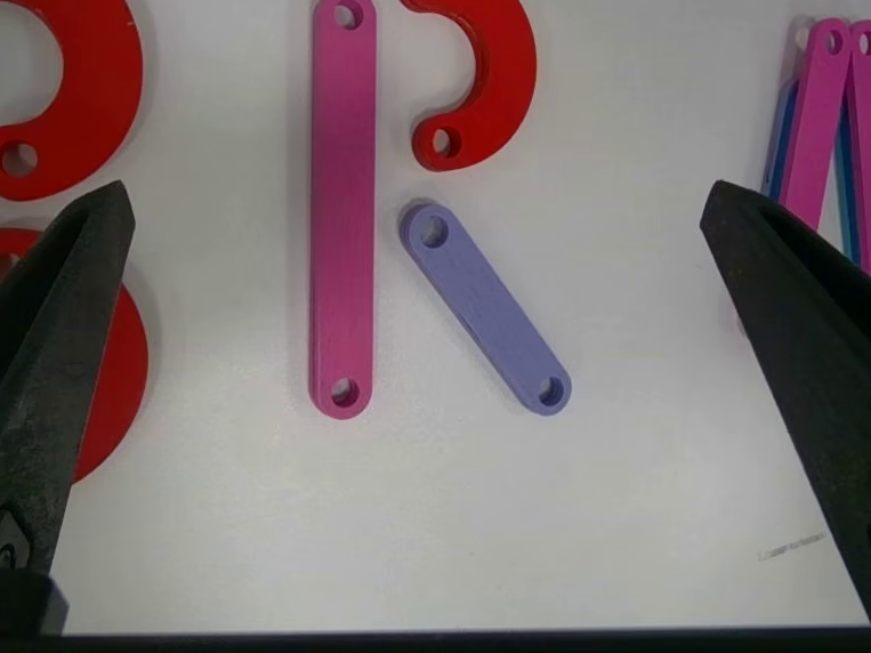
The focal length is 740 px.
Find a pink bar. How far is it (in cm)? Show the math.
Pixel: (345, 40)
Edge pixels: (312, 202), (373, 202)
Span in pixels = 373 − 312 = 61 px
Physical span ≈ 1.9 cm
Depth = focal length × physical span / span in pixels = 740 × 1.9 / 61 = 23.0 cm
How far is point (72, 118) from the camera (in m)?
0.19
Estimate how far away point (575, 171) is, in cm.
25.8
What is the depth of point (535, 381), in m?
0.25
